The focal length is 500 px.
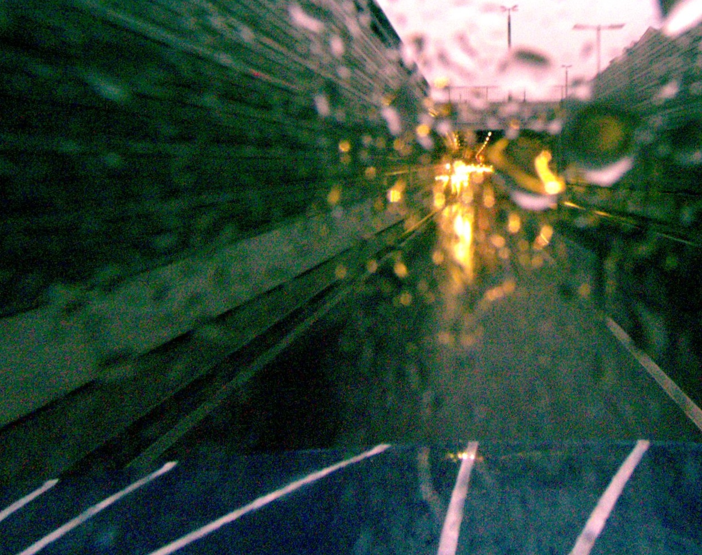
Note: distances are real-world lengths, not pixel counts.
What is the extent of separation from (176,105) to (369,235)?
27.0 feet

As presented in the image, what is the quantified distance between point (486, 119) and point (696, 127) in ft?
69.7

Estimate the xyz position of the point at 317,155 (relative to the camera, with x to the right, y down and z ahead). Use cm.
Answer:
(-57, -215, 912)

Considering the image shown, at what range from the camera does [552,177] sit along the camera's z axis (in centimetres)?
3308

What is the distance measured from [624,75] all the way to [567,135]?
12.5 meters

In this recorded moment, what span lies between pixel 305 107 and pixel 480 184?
5992 centimetres

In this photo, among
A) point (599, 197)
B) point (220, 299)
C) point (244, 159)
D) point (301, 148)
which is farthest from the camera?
point (599, 197)

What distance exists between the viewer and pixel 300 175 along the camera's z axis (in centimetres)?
832

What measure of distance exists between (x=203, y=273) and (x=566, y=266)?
245 inches

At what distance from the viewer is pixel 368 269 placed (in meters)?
10.2

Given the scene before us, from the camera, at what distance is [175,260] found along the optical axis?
5318 mm

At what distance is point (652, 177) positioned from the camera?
13855mm

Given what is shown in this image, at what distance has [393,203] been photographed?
16.7 meters

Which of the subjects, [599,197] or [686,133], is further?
[599,197]

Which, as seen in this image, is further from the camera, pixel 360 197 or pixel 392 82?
pixel 392 82

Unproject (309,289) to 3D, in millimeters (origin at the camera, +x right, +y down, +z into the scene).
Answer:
(-597, 160, 8475)

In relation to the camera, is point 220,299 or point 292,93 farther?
point 292,93

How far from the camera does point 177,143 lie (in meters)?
5.17

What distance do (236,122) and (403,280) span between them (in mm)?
4089

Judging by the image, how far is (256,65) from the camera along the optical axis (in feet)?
21.4

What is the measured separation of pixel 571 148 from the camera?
27.2 metres

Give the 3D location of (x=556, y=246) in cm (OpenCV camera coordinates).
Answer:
(490, -66, 1150)

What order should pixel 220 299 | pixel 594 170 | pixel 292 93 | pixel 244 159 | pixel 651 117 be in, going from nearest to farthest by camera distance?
pixel 220 299
pixel 244 159
pixel 292 93
pixel 651 117
pixel 594 170
